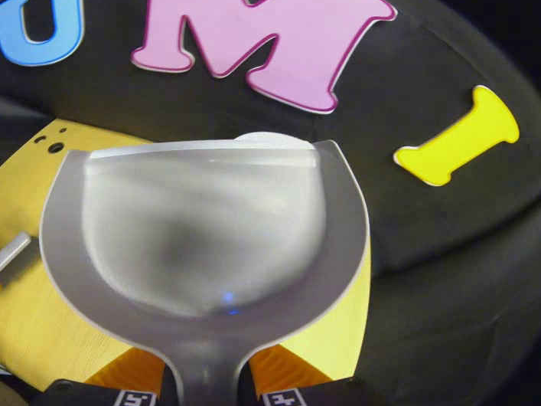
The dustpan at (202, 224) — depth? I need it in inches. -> The camera is 6 in from the dustpan at (202, 224).
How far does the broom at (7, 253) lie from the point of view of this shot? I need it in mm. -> Looks like 205 mm.
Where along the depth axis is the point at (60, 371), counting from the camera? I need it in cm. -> The point at (60, 371) sits about 19 cm away.
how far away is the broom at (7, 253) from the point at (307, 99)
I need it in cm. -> approx 55 cm
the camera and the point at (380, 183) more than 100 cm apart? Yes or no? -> No.
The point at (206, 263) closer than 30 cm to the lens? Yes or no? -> Yes.
